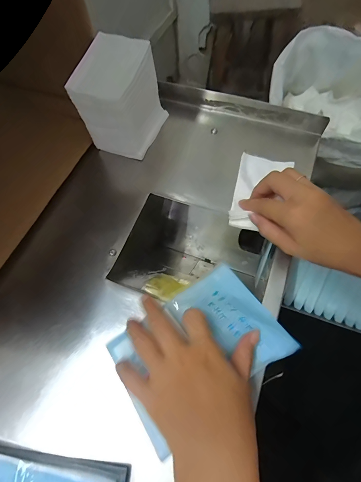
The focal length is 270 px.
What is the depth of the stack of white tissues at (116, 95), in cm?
34.5
